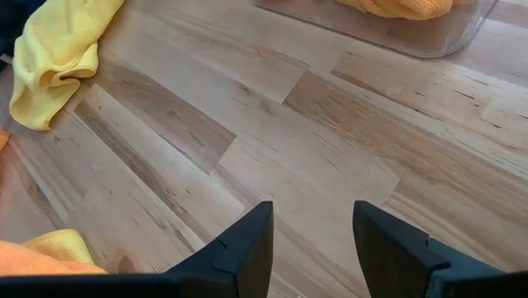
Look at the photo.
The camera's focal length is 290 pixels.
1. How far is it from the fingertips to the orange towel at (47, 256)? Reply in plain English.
Distance from the fingertips to the orange towel at (47, 256): 258 mm.
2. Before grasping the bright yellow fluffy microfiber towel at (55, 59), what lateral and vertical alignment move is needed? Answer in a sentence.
Relative to where the gripper currently aims, the bright yellow fluffy microfiber towel at (55, 59) lies 302 mm to the left and 51 mm up.
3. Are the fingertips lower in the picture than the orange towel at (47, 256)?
No.
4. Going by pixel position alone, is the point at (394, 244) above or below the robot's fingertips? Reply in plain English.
The point at (394, 244) appears below the robot's fingertips in the image.
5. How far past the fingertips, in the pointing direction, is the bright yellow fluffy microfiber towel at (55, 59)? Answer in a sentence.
Only counting the approach direction, the bright yellow fluffy microfiber towel at (55, 59) is forward of the fingertip plane by 285 mm.
